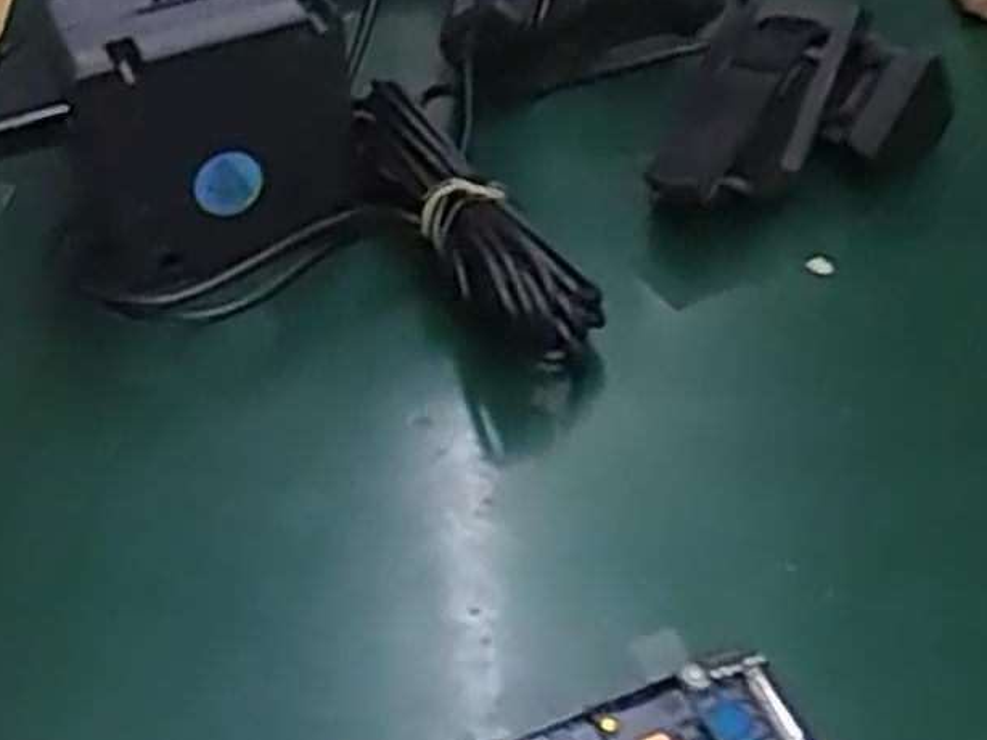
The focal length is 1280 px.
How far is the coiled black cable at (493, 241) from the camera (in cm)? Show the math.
Edges: (354, 113), (589, 358)
Real span ≈ 9.6 cm
Apparent span = sqrt((589 - 354)^2 + (358 - 113)^2) = 339 px
Distance from the camera = focal length * real span / apparent span = 1280 * 9.6 / 339 = 36.2 cm
